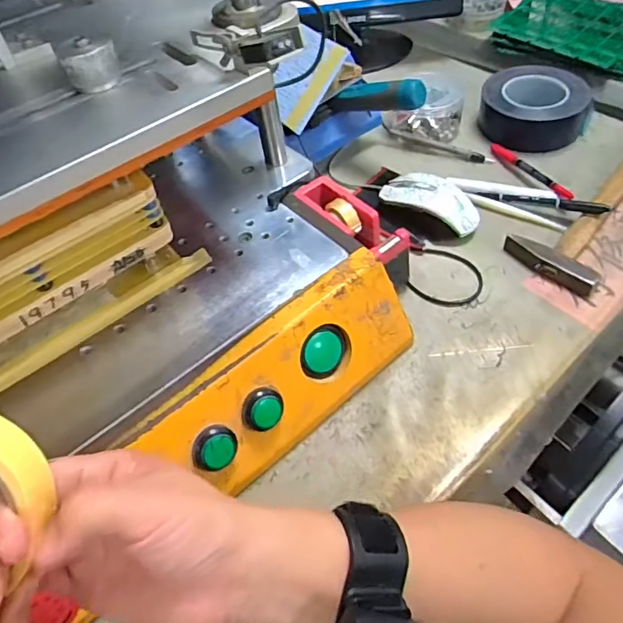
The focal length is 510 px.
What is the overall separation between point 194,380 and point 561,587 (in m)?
0.27

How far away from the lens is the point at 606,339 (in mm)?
478

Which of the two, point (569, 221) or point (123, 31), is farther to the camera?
point (569, 221)

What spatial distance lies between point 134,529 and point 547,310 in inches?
16.09

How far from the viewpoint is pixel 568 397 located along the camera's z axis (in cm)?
45.7

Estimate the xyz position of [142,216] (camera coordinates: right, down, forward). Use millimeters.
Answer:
(-135, -77, 403)

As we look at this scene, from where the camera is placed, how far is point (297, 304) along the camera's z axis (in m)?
0.42

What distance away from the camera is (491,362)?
469 mm

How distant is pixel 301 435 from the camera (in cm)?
44.1

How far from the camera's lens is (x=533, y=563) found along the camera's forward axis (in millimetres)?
333

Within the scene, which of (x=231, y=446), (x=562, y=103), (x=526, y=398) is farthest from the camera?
(x=562, y=103)

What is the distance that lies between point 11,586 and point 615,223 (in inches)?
23.45

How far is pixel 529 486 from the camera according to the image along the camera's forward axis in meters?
0.56

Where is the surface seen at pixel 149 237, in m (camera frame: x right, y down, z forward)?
(-0.133, -0.062, 0.415)

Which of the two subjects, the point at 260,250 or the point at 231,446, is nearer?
the point at 231,446

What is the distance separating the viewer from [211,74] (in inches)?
14.01

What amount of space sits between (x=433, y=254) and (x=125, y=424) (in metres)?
0.35

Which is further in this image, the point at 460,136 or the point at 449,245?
the point at 460,136

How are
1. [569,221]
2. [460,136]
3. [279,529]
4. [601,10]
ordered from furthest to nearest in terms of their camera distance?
[601,10] > [460,136] > [569,221] > [279,529]

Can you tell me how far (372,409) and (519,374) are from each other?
0.436 feet

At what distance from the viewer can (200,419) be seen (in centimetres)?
39.0

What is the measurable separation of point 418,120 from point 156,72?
40.0 centimetres

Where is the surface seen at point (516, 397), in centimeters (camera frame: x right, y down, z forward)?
(17.3, 7.0, 44.1)
